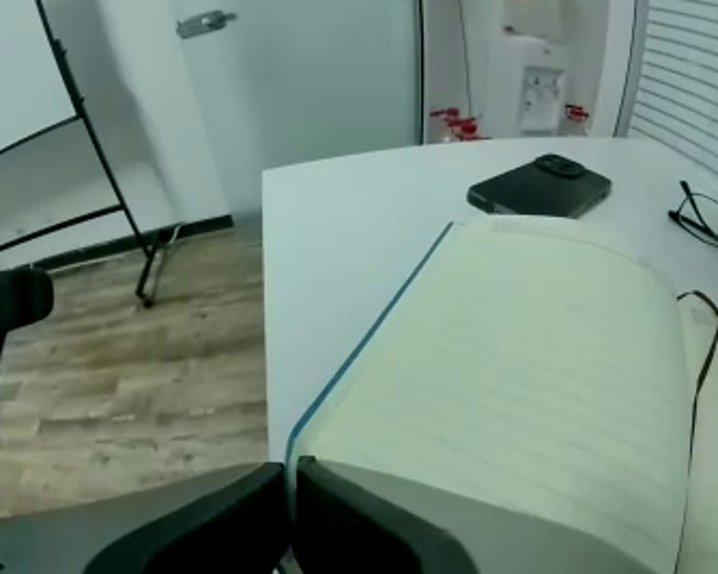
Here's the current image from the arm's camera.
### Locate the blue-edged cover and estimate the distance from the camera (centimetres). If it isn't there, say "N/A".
(x=370, y=334), 15.9 centimeters

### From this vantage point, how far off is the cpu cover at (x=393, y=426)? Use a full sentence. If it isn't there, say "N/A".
N/A

